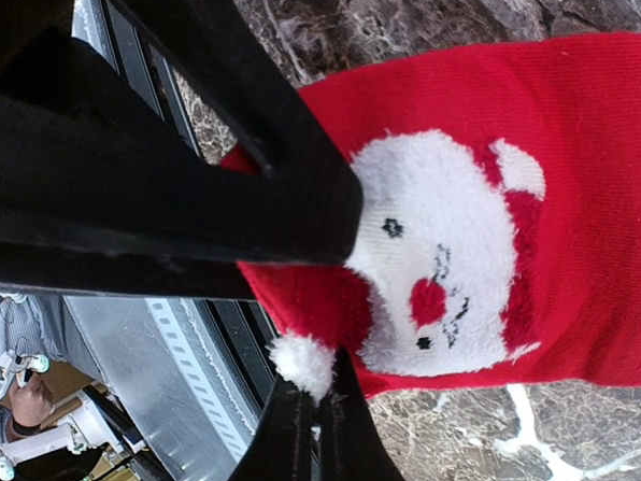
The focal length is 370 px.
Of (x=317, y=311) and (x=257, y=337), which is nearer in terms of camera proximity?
(x=317, y=311)

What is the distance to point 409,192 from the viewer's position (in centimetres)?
6.2

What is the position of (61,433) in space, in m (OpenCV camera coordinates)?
(-0.601, 0.453, 0.633)

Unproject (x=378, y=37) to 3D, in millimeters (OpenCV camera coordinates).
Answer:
(15, -53, 85)

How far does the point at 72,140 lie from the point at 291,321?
48 mm

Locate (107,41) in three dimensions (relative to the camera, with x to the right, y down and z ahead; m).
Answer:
(-0.120, -0.112, 0.163)

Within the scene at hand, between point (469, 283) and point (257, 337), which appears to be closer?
point (469, 283)

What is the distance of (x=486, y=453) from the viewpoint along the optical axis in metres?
0.111

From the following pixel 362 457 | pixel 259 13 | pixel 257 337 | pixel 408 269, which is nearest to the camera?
pixel 362 457

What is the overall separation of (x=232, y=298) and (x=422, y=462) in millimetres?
118

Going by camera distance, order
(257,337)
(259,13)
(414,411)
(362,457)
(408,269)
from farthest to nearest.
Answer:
(257,337)
(414,411)
(259,13)
(408,269)
(362,457)

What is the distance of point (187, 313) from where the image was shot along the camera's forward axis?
0.197 metres

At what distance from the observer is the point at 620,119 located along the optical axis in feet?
0.167

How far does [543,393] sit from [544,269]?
0.051 meters

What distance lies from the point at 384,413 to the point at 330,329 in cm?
8.6

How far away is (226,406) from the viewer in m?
0.217

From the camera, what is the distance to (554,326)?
72mm

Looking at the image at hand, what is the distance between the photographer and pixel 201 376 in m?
0.222

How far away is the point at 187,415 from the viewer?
28.3 cm

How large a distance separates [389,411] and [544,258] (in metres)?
0.094

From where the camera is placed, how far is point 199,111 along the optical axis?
0.137m

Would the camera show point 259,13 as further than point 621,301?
Yes

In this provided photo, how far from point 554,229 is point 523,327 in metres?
0.023
